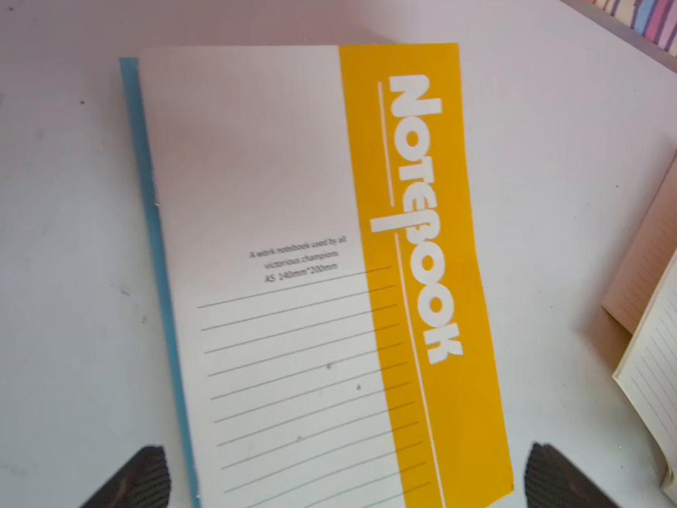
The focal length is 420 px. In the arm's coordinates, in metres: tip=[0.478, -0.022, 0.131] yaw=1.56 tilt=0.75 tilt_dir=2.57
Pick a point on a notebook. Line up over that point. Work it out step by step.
Notebook: at (301, 152)
Spot straight below the gripper: (247, 393)
Gap right in the image ≈ 0.020 m
Gap up in the image ≈ 0.097 m
Image right, in the arm's axes = (cos(yaw), sin(yaw)) = (cos(1.56), sin(1.56)) = (0.011, 1.000)
Image up, in the arm's axes = (-sin(yaw), cos(yaw)) = (-1.000, 0.011)
Move = gap right × image right + gap up × image up = 0.020 × (0.011, 1.000) + 0.097 × (-1.000, 0.011) = (-0.097, 0.021) m
Goal = tip + move = (0.478, -0.022) + (-0.097, 0.021) = (0.381, -0.001) m
Length of the move = √((-0.097)² + 0.021²) = 0.099 m
Already lined up (within 0.02 m)? 0.099 ≥ 0.02, so no
